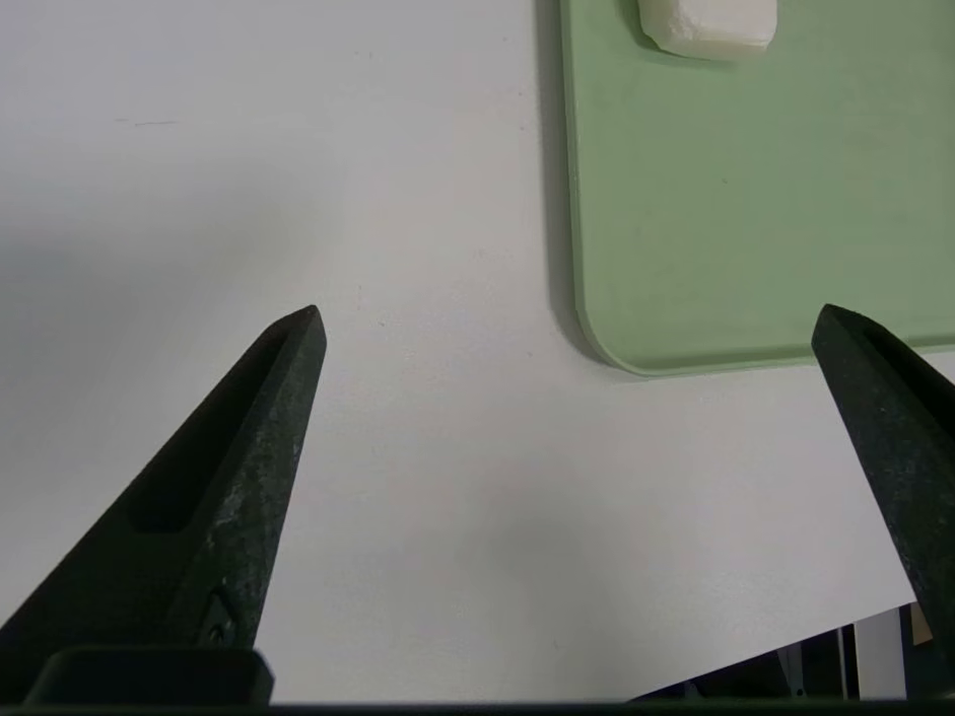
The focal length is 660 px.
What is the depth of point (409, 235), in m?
0.244
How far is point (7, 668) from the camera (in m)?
0.060
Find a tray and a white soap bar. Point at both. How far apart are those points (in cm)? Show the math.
Tray: pixel (845, 171), depth ≈ 33.5 cm
White soap bar: pixel (709, 22), depth ≈ 26.6 cm
Gap in the image plane ≈ 10.0 cm
Depth gap = 33.5 - 26.6 = 6.9 cm
Straight-line distance = √(gap in the image plane² + depth gap²) = √(10.0² + 6.9²) = 12.1 cm
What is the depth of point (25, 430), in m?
0.196
